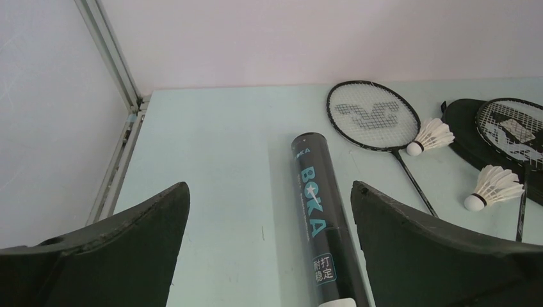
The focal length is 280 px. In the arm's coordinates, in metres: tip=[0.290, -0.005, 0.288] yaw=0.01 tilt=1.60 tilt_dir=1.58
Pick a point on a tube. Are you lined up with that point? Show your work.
Tube: at (318, 218)
Where the gripper would land, going straight down: below the image
Error right in the image: about 0.068 m
Error up in the image: about 0.103 m
Image right, in the arm's axes = (cos(yaw), sin(yaw)) = (cos(0.01), sin(0.01)) = (1.000, 0.010)
Image up, in the arm's axes = (-sin(yaw), cos(yaw)) = (-0.010, 1.000)
Move = error right * image right + error up * image up = 0.068 * (1.000, 0.010) + 0.103 * (-0.010, 1.000) = (0.067, 0.104) m
New position = tip + move = (0.290, -0.005) + (0.067, 0.104) = (0.357, 0.099) m
Length of the move = sqrt(0.067^2 + 0.104^2) = 0.124 m
Lined up (within 0.02 m)? 0.124 >= 0.02, so no
